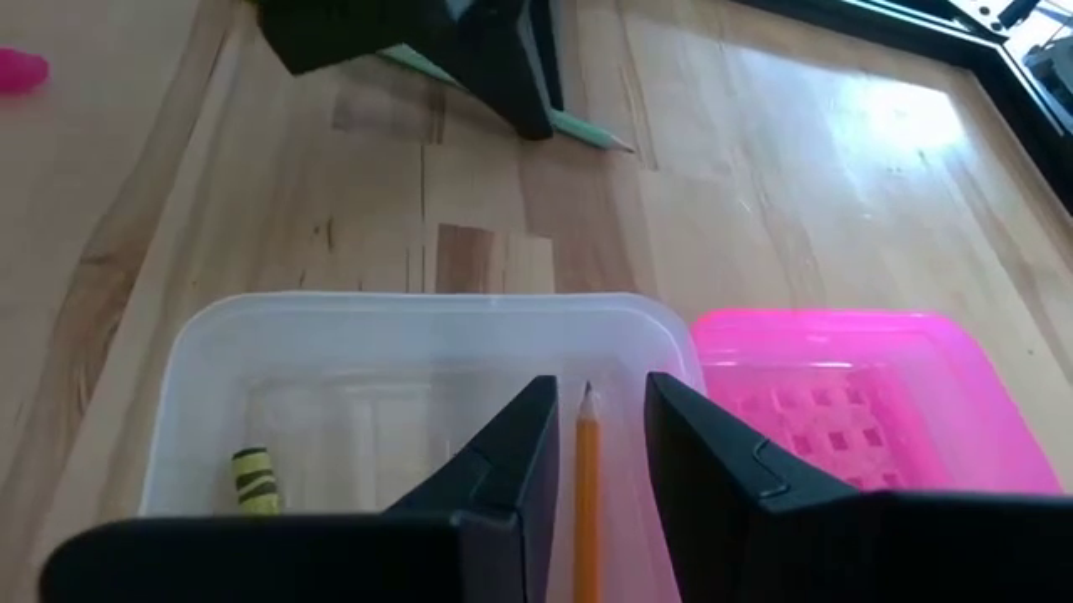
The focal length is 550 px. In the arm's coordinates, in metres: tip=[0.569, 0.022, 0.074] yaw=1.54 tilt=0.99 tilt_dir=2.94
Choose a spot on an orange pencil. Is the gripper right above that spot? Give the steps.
Orange pencil: at (585, 486)
Spot straight below the gripper: (524, 491)
Error right in the image ≈ 0.017 m
Error up in the image ≈ 0.001 m
Image right, in the arm's axes = (cos(yaw), sin(yaw)) = (cos(1.54), sin(1.54)) = (0.031, 1.000)
Image up, in the arm's axes = (-sin(yaw), cos(yaw)) = (-1.000, 0.031)
Move = error right · image right + error up · image up = 0.017 · (0.031, 1.000) + 0.001 · (-1.000, 0.031) = (0.000, 0.017) m
New position = tip + move = (0.569, 0.022) + (0.000, 0.017) = (0.569, 0.039) m
Length of the move = √(0.000² + 0.017²) = 0.017 m
Lined up (within 0.02 m)? 0.017 < 0.02, so yes
